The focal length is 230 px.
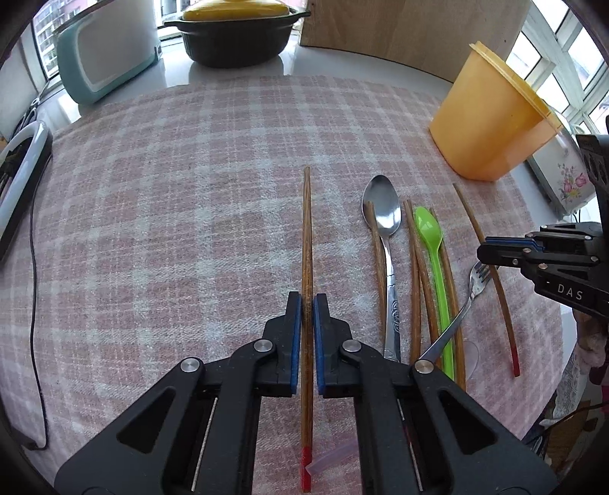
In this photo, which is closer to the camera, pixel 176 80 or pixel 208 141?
pixel 208 141

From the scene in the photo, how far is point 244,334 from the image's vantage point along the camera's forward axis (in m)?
0.129

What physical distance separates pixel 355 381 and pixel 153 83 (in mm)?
362

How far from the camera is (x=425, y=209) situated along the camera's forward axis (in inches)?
7.41

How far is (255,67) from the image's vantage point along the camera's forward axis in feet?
0.792

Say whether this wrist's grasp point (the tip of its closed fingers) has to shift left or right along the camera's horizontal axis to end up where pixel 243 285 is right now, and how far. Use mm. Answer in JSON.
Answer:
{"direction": "left", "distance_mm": 39}

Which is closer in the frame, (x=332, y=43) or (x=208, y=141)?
(x=208, y=141)

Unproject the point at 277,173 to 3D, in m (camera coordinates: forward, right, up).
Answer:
(0.177, -0.022, 0.053)

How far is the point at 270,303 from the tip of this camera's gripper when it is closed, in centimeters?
2.4

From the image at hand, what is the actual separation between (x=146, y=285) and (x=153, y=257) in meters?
0.019

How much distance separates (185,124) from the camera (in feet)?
0.598

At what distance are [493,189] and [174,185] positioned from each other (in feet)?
1.209

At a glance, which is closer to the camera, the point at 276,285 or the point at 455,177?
the point at 276,285

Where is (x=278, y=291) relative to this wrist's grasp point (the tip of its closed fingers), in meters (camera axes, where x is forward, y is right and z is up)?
(0.013, -0.016, 0.003)

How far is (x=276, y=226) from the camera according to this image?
159mm

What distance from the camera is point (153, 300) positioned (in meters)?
0.125

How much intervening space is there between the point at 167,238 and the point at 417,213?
0.197 meters

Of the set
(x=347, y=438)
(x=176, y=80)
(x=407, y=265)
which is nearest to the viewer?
(x=347, y=438)

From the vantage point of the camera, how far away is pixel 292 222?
0.535 ft

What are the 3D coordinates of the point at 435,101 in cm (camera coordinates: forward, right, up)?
(29.6, 21.6, 23.1)

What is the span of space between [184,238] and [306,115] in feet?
0.534

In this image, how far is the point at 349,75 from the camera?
0.271m

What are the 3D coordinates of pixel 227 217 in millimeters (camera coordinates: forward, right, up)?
(155, -54, 16)

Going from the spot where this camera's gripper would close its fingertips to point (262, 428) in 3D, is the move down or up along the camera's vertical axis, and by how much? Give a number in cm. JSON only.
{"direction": "down", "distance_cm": 7.9}

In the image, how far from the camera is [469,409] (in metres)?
0.042

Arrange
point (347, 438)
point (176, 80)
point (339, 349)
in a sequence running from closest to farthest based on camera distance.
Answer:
1. point (339, 349)
2. point (347, 438)
3. point (176, 80)

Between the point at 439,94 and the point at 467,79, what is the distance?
0.220m
